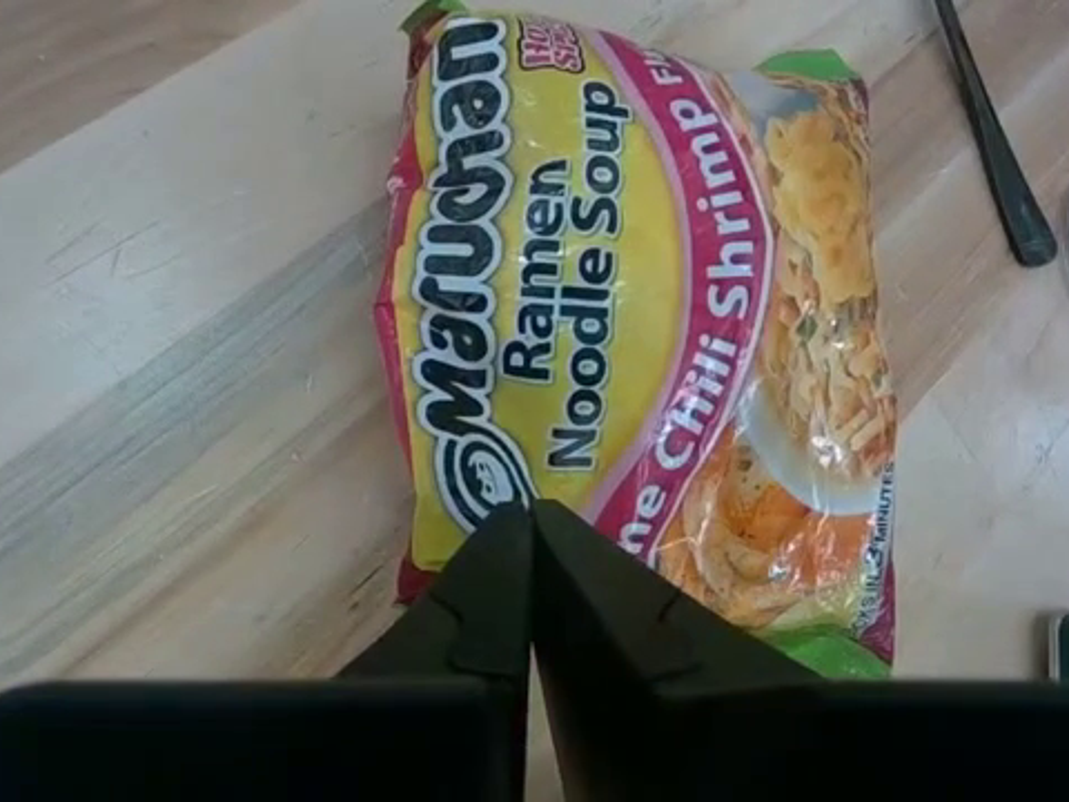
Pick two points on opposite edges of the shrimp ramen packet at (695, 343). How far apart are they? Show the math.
Real size ≈ 10.2 cm
Edges: (378, 313), (886, 361)
Size in the image = √((886 - 378)² + (361 - 313)²) = 510 px
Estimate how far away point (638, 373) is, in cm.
12.8
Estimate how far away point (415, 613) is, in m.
0.070
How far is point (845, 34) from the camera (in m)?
0.212
